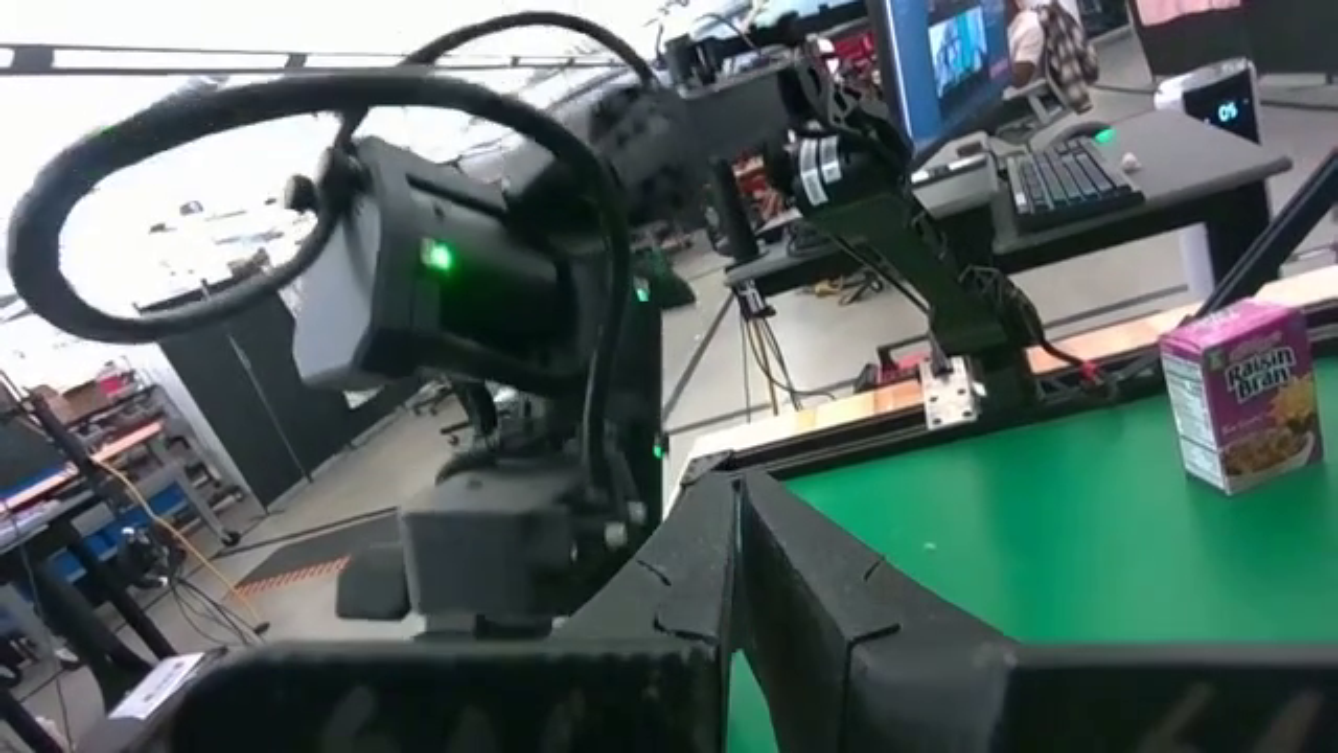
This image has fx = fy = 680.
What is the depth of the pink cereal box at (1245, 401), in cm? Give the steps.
Physical span ~ 12.7 cm
Edges: (1226, 310), (1263, 480)
Apparent span = sqrt((1263 - 1226)**2 + (480 - 310)**2) = 174 px
Depth = focal length * physical span / apparent span = 680 * 12.7 / 174 = 49.6 cm
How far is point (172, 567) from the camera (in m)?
3.31
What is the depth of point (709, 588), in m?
0.07
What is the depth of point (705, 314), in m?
4.95
